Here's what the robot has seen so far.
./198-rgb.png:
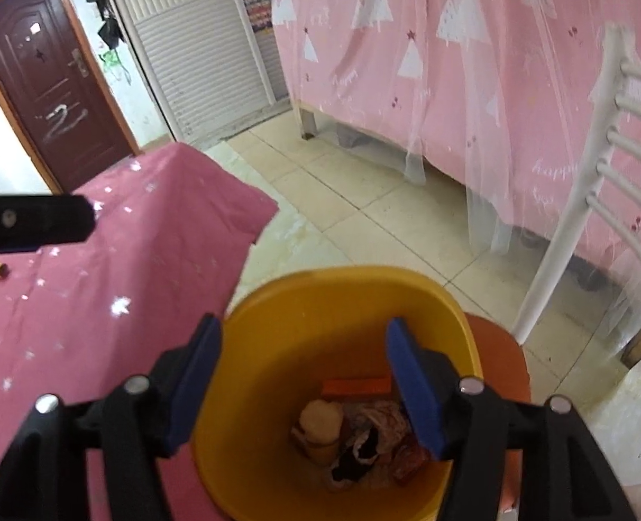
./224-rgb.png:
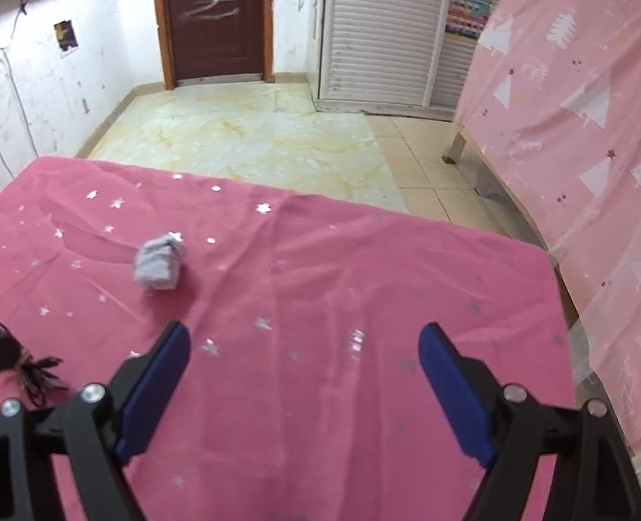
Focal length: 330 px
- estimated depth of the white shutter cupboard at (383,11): 147 cm
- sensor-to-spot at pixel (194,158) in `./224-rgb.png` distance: 156 cm
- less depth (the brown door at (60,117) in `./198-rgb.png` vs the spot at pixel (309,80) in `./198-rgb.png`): the spot at pixel (309,80) in `./198-rgb.png`
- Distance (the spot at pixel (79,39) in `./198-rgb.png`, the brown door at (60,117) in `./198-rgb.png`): 66 cm
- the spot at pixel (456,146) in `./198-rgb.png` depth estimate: 91 cm
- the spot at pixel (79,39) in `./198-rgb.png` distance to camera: 151 cm
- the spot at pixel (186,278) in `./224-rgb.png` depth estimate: 20 cm
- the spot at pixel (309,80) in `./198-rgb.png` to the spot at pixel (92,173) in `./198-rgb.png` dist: 208 cm
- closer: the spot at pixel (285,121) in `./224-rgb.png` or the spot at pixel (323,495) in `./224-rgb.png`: the spot at pixel (323,495) in `./224-rgb.png`
